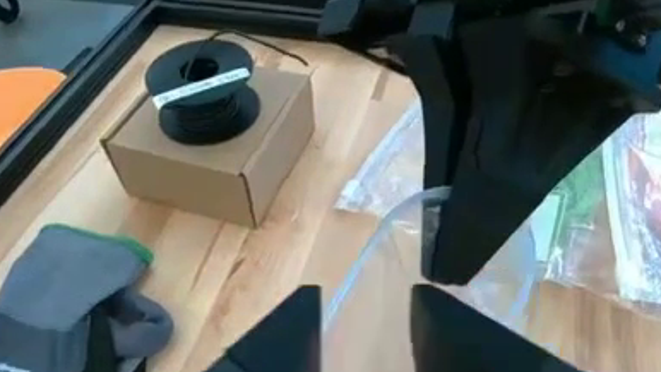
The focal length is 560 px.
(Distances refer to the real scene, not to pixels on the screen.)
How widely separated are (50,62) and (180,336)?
2016mm

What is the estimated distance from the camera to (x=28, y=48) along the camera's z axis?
2.09m

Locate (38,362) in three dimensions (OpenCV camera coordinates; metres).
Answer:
(-0.158, 0.095, 0.290)

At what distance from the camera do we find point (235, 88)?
0.34m

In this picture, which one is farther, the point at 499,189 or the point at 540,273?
the point at 540,273

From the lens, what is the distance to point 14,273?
31.9cm

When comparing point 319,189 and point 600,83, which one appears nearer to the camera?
point 600,83

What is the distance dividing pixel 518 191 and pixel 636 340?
191 mm

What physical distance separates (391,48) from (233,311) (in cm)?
19.7

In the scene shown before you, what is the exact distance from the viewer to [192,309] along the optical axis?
12.81 inches

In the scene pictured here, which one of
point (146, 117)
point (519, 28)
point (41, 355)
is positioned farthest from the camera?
point (146, 117)

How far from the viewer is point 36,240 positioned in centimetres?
33.5

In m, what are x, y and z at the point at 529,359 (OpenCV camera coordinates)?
(0.026, 0.023, 0.072)

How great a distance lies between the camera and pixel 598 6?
0.460ft

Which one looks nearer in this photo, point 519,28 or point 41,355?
point 519,28

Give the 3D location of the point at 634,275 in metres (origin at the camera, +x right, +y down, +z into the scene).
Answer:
(0.160, 0.047, 0.291)

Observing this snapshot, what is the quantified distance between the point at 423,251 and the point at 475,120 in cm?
4.3

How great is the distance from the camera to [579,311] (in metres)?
0.31

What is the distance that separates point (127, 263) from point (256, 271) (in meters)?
0.08

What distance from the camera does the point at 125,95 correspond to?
47.4cm

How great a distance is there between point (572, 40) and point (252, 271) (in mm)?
247

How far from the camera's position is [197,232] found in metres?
0.37

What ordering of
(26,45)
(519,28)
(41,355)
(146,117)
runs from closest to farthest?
(519,28), (41,355), (146,117), (26,45)
